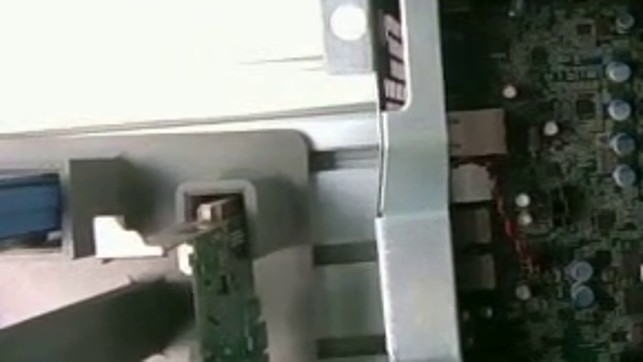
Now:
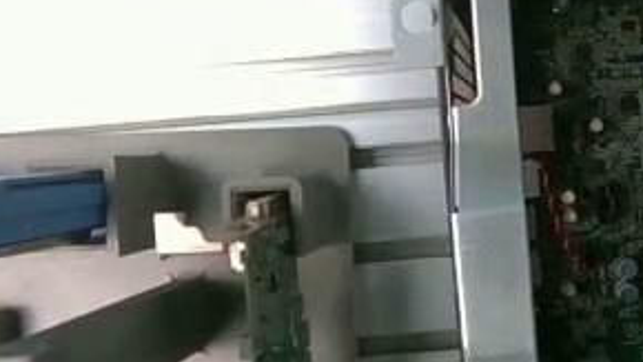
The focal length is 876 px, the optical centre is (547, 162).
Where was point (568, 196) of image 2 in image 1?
[523, 199]
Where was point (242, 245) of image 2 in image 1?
[190, 248]
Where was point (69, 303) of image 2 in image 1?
[27, 305]
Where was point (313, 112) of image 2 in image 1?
[272, 115]
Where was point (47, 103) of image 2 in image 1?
[8, 106]
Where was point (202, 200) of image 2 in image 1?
[159, 203]
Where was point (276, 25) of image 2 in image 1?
[235, 28]
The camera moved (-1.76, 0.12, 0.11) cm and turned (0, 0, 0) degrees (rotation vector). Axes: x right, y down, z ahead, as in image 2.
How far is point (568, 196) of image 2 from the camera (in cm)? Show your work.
Same point in image 1: (523, 199)
Lens distortion: small
Without the rotation = (523, 199) rotated by (0, 0, 0) degrees = (523, 199)
Shift in x = 523 - 568 = -45 px
Pixels from centre = 523 - 547 = -24 px
Depth = (focal length * move right - pixels from centre * move ahead) / shift = (876 * (-1.76) - (-24) * 0.11) / (-45) = (-1541.76 - (-2.64)) / (-45) = -1539.12 / (-45) = 34.2 cm
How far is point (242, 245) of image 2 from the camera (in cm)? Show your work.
Same point in image 1: (190, 248)
Lens distortion: small
Without the rotation = (190, 248) rotated by (0, 0, 0) degrees = (190, 248)
Shift in x = 190 - 242 = -52 px
Pixels from centre = 190 - 547 = -357 px
Depth = (focal length * move right - pixels from centre * move ahead) / shift = (876 * (-1.76) - (-357) * 0.11) / (-52) = (-1541.76 - (-39.27)) / (-52) = -1502.49 / (-52) = 28.9 cm
